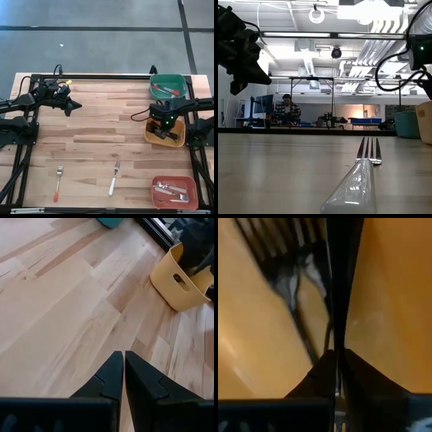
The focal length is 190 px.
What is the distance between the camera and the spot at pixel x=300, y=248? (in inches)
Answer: approximately 5 inches
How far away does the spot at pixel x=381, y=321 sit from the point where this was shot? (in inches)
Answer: approximately 6 inches
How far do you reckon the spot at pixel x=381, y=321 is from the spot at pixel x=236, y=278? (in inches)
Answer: approximately 4 inches
